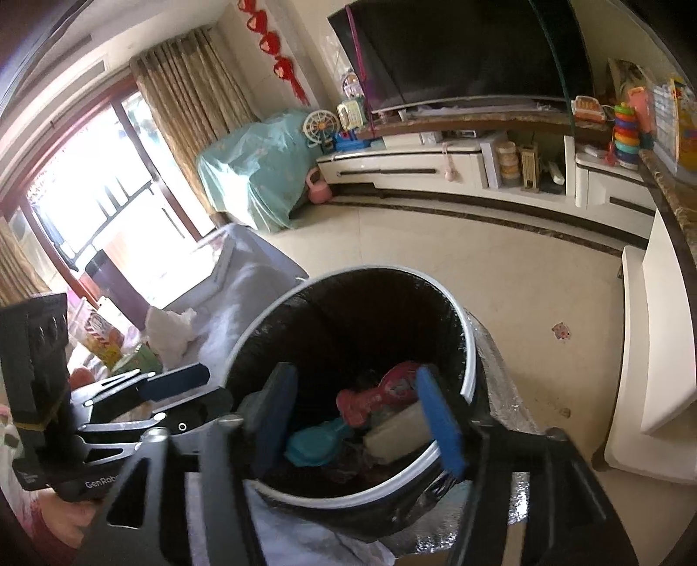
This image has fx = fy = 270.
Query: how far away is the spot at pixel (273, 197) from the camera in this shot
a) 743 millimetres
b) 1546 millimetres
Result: b
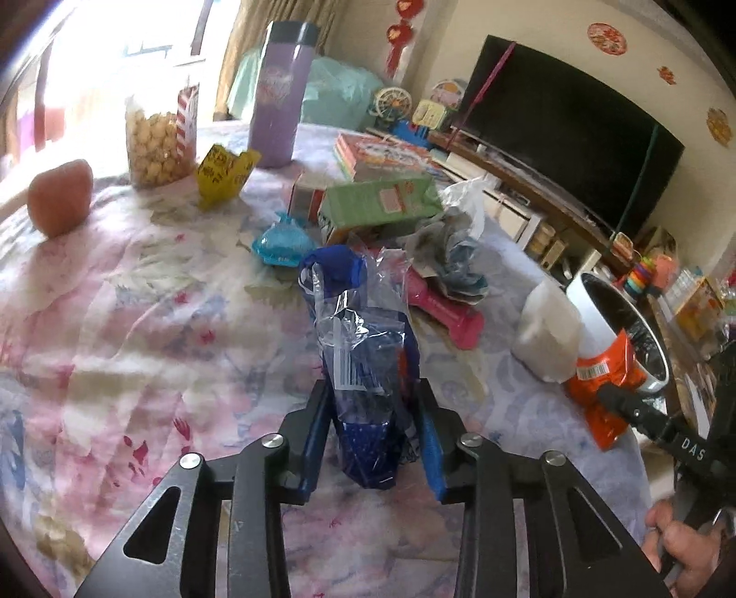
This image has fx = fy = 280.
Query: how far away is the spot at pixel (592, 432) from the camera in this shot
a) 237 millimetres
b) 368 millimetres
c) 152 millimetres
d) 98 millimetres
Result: c
